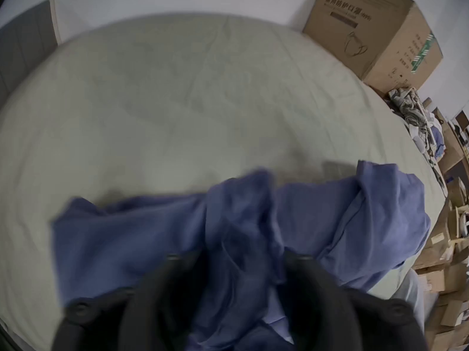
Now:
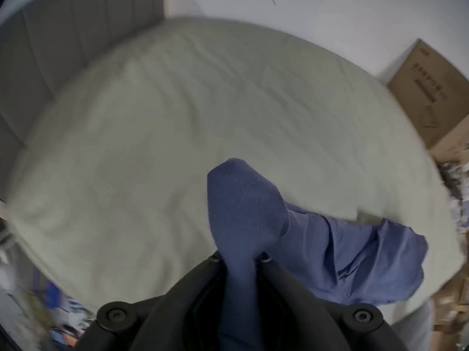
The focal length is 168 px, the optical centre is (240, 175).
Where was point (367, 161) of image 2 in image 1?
[206, 99]
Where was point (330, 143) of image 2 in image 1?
[130, 101]
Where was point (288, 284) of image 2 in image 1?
on the gripper
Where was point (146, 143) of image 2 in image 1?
out of view
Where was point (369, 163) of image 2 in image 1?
[210, 100]
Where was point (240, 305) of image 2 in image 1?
on the gripper
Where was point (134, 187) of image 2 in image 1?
out of view
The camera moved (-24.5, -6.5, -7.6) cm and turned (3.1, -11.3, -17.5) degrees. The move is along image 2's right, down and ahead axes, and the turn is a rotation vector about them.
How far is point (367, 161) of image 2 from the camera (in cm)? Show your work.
Match in image 1: (206, 99)
Lens distortion: too large to triangulate
Estimated depth ~ 29.3 cm
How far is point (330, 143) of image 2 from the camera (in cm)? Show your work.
Match in image 1: (130, 101)
Lens distortion: too large to triangulate
Estimated depth ~ 28.7 cm
